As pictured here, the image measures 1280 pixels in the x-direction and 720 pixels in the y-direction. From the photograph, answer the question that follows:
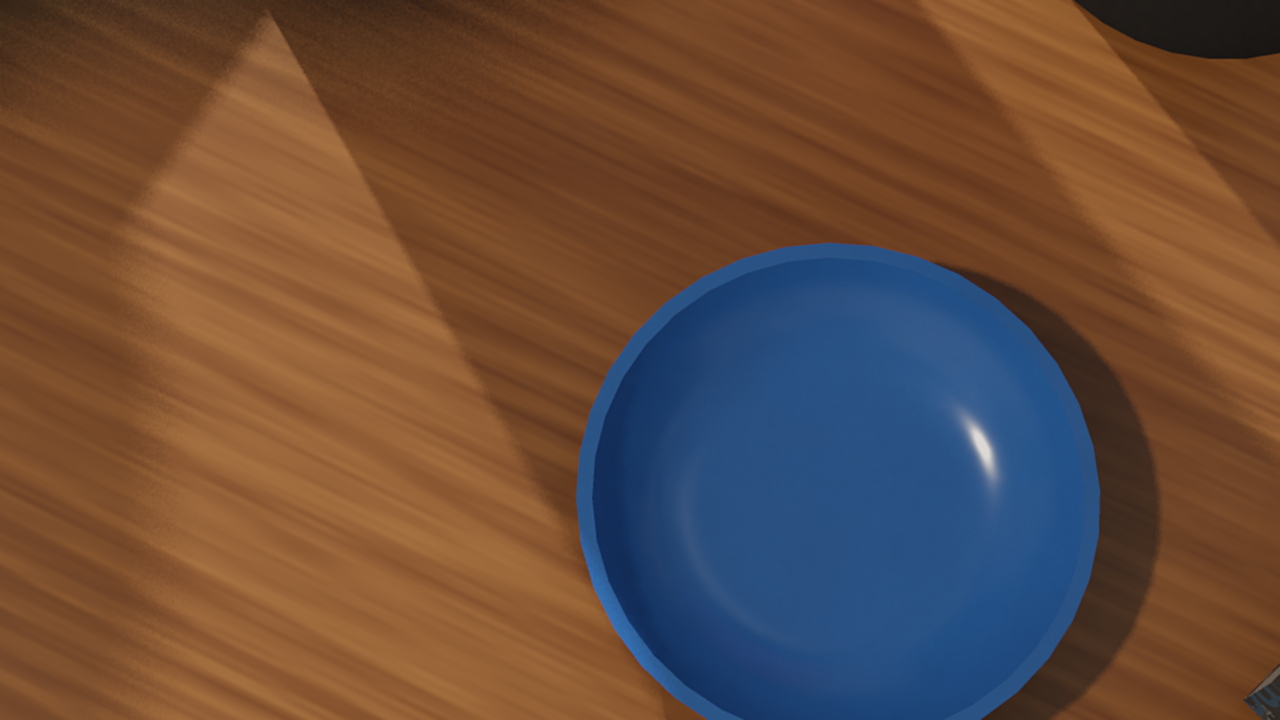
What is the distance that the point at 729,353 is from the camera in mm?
582

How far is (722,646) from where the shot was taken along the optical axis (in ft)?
1.866

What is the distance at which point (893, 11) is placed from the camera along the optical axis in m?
0.610

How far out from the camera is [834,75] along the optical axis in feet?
1.989

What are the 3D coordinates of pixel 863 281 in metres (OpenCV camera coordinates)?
(0.044, -0.015, 0.579)

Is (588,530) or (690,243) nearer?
(588,530)

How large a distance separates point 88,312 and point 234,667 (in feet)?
0.254

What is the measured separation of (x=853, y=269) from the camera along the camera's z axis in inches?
22.72

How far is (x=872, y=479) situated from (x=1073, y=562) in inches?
1.72

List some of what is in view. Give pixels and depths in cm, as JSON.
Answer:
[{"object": "bowl", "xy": [838, 492], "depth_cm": 58.0}]

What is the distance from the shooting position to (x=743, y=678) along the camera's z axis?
1.853 ft

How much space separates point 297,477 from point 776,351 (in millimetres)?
97

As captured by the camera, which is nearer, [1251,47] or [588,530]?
[588,530]

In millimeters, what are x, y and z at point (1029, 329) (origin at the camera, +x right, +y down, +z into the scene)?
(75, -6, 573)

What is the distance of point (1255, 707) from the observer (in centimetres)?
57.2

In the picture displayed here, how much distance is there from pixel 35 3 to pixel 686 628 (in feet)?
0.607

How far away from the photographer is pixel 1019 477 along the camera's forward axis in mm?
577
